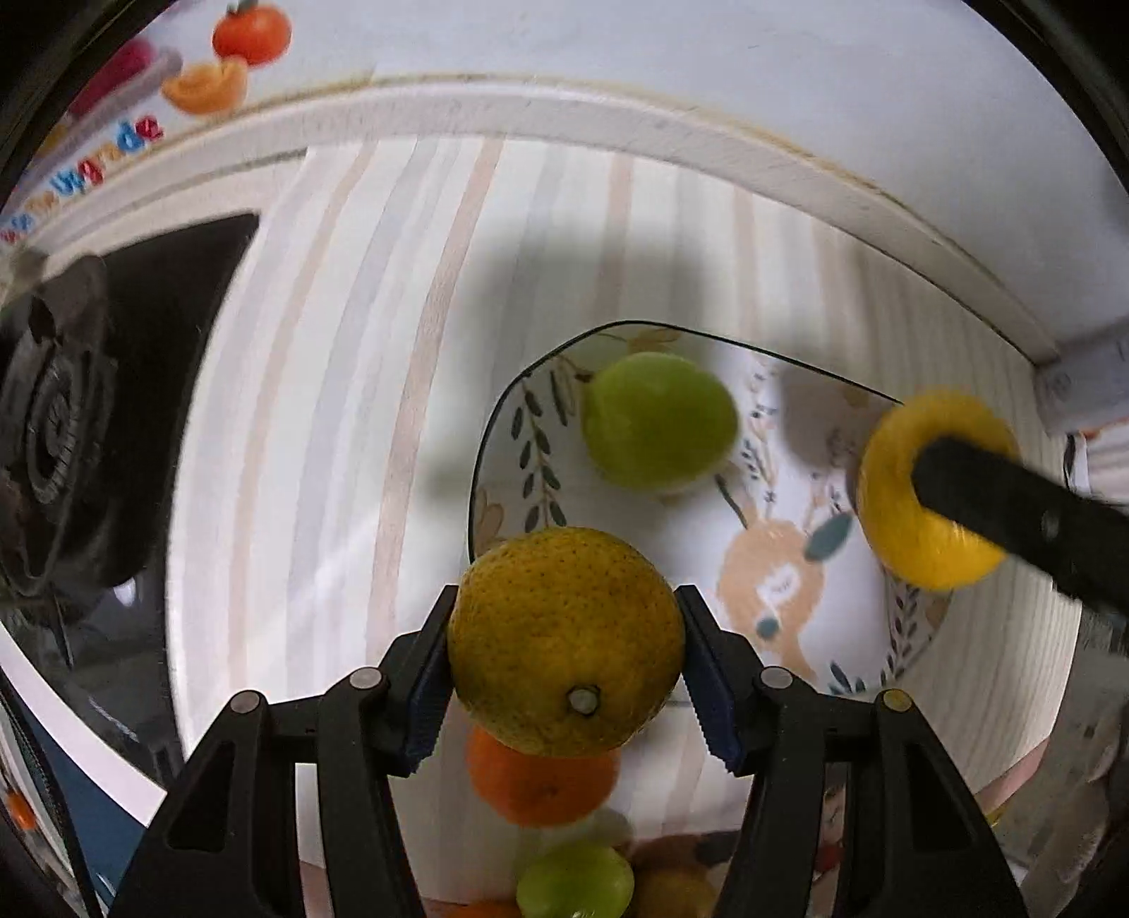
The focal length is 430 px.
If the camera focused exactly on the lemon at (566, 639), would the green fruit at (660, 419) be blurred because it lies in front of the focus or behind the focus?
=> behind the focus
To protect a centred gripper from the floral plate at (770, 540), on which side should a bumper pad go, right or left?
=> right
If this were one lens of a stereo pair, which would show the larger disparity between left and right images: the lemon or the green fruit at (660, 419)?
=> the lemon
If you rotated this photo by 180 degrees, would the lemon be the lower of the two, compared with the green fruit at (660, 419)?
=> no
